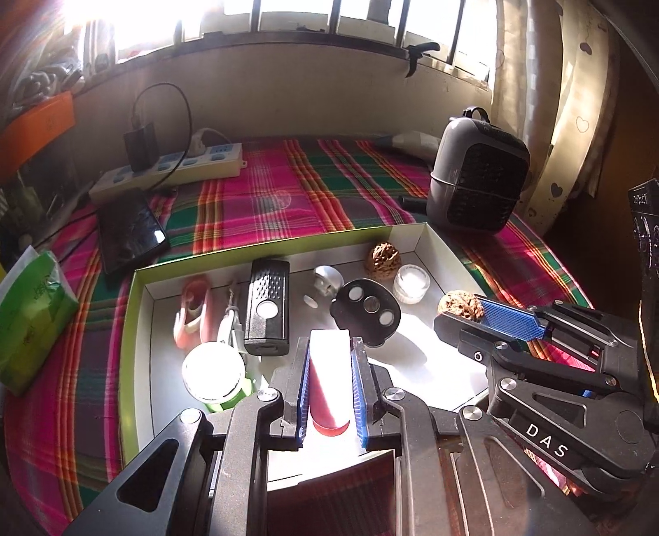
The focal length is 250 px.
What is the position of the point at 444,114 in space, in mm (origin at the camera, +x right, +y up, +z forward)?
(269, 385, 455)

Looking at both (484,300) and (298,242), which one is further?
(298,242)

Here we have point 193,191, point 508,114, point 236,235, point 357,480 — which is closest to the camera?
point 357,480

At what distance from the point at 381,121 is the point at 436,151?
151 millimetres

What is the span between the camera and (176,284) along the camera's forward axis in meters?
0.165

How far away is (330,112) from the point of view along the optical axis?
16.31 inches

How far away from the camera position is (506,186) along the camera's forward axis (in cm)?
21.6

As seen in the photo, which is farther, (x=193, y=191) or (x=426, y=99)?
(x=426, y=99)

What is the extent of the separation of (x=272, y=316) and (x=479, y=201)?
0.238 metres

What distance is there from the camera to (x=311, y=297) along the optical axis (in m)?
0.187

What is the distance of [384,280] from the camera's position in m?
0.201

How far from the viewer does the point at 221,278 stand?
17.5cm

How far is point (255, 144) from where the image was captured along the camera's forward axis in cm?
39.0

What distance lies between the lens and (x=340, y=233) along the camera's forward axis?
18.7cm

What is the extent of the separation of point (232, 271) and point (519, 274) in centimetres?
30.4

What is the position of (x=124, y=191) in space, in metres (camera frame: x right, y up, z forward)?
(-0.292, 0.126, 0.257)

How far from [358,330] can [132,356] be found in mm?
146

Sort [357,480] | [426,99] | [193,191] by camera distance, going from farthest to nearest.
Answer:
1. [426,99]
2. [193,191]
3. [357,480]

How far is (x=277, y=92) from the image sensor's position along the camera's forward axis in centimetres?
35.9

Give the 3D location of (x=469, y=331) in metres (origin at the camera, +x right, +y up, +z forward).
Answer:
(0.075, -0.027, 0.120)

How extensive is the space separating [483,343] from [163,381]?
7.46 inches

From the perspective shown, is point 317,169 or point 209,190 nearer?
point 209,190

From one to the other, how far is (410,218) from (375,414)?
0.243 m
